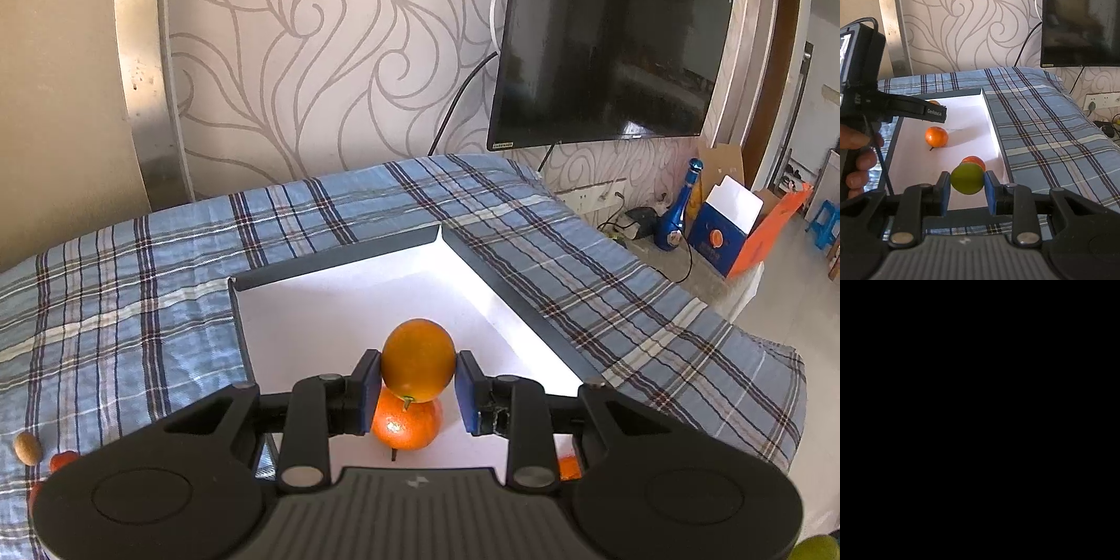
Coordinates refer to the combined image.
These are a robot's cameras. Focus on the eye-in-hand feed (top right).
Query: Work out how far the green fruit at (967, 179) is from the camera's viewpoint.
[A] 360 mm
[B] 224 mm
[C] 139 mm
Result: C
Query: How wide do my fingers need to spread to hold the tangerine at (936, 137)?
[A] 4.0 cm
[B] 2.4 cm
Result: A
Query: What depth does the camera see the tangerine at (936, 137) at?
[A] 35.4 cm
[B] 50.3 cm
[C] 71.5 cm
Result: A
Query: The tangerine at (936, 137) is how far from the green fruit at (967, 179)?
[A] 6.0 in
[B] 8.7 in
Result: B
